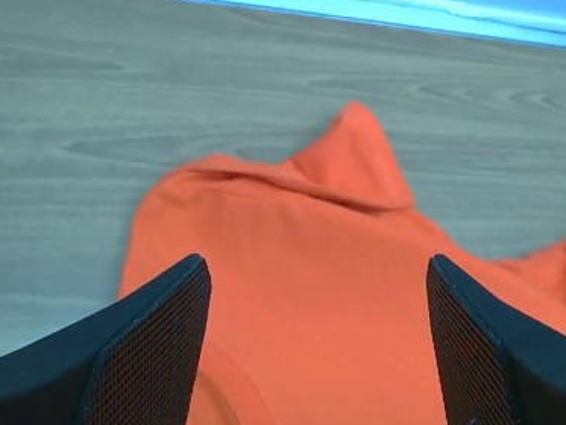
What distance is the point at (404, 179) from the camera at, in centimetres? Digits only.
47.6

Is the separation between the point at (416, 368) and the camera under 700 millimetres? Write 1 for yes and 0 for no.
1

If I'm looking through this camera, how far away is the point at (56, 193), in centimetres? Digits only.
42.6

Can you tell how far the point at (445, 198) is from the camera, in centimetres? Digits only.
47.8

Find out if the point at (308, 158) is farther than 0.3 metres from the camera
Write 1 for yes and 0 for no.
1

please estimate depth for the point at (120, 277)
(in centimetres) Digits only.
41.2

